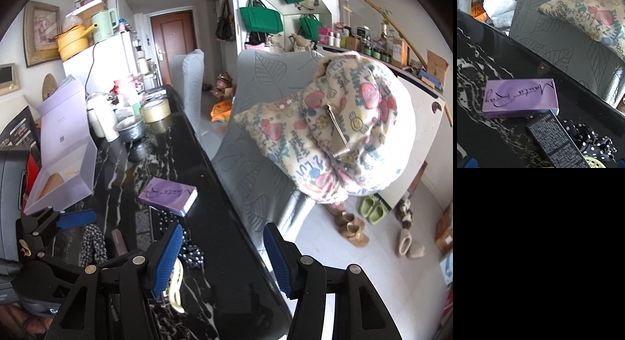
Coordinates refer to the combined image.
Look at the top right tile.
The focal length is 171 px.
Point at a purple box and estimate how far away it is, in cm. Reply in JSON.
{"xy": [518, 98], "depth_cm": 20.1}
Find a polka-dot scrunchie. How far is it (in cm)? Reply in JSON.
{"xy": [590, 142], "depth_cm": 16.5}
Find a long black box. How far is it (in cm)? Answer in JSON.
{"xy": [571, 167], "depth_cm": 13.3}
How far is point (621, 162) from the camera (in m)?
0.101
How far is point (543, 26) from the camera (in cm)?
42.5
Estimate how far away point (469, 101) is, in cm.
21.3
